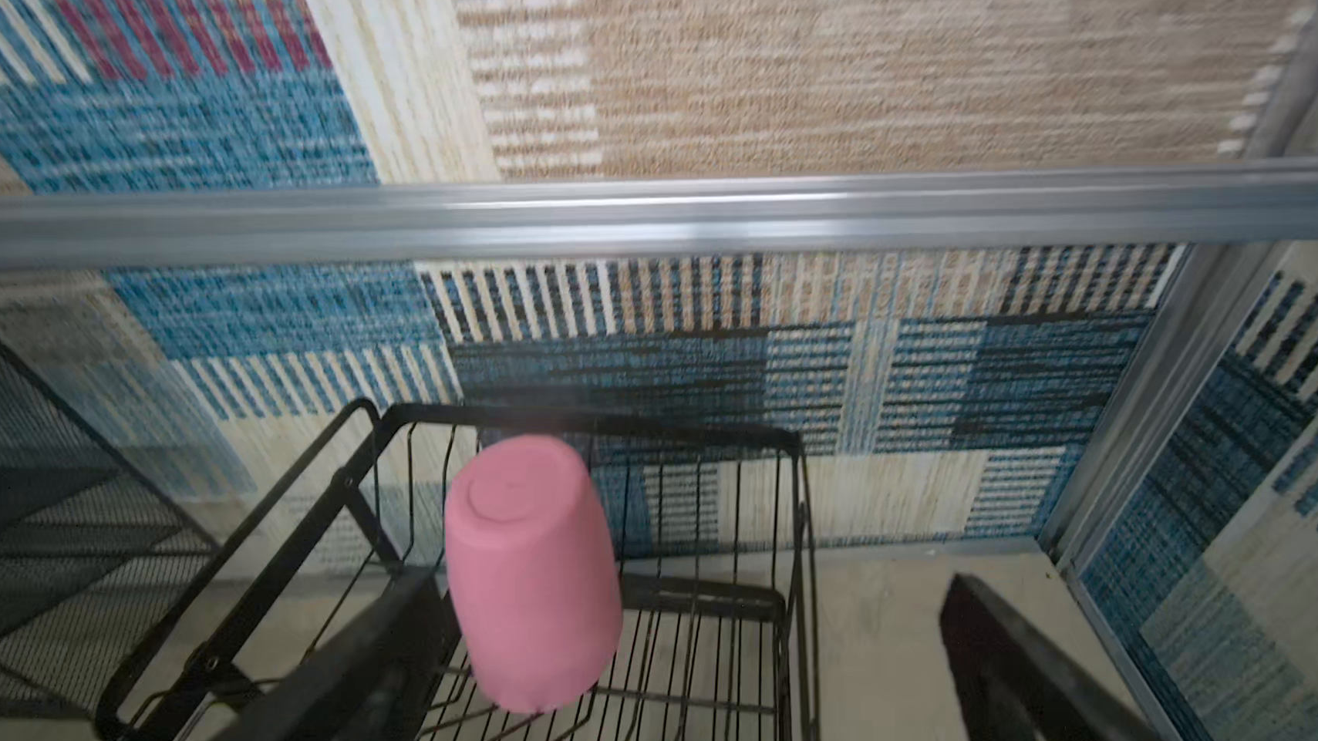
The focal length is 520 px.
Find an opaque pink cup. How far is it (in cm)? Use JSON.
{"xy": [531, 561], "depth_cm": 21.7}
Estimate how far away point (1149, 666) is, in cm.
46.1
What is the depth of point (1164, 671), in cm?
44.9
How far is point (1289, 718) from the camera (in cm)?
35.4
